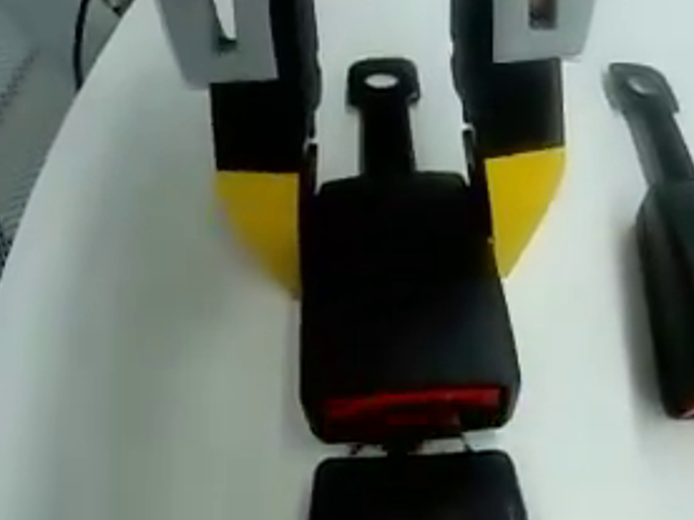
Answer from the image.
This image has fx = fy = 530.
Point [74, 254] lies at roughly 7 in from the camera.
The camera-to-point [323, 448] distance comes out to 5 in.
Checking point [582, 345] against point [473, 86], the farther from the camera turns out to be point [582, 345].
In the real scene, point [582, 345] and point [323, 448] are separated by 3 in, point to point.
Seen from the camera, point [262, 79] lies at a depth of 4 in.
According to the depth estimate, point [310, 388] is 5 in from the camera.
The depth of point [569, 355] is 6 in.
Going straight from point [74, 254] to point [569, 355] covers 7 in.
